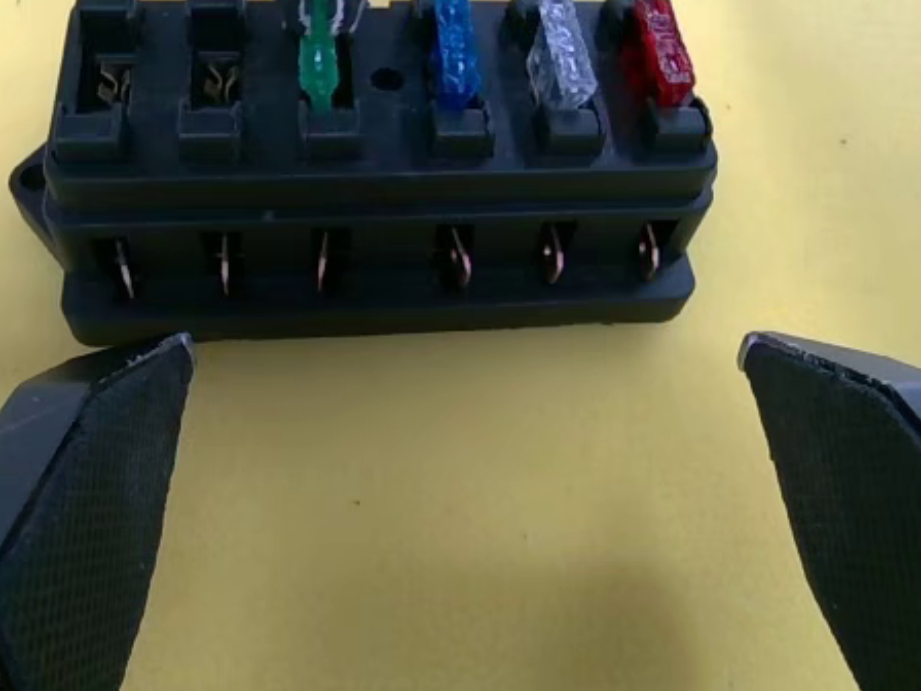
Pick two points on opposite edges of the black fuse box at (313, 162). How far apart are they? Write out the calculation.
Actual span ≈ 10.4 cm
Edge pixels: (17, 168), (715, 154)
Span in the image = √((715 − 17)² + (168 − 154)²) = 698 px
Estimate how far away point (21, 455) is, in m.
0.07
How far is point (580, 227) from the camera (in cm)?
11.5
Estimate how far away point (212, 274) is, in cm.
11.6
